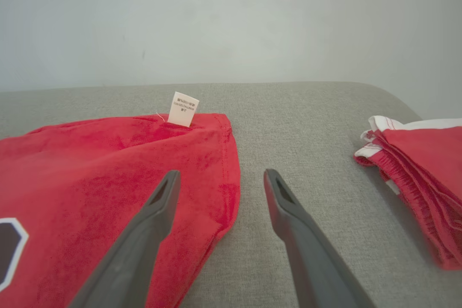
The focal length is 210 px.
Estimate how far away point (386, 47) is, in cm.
44.3
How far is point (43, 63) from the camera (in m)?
0.458
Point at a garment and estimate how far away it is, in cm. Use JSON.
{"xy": [432, 155], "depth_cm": 16.5}
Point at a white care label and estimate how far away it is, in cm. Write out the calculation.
Position in the image: (183, 104)
Edge pixels: (177, 124), (187, 96)
Apparent size = √((187 − 177)² + (124 − 96)²) = 30 px
Physical size ≈ 3.3 cm
Depth = focal length × physical size ÷ apparent size = 210 × 3.3 ÷ 30 = 23.1 cm
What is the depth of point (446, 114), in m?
0.562
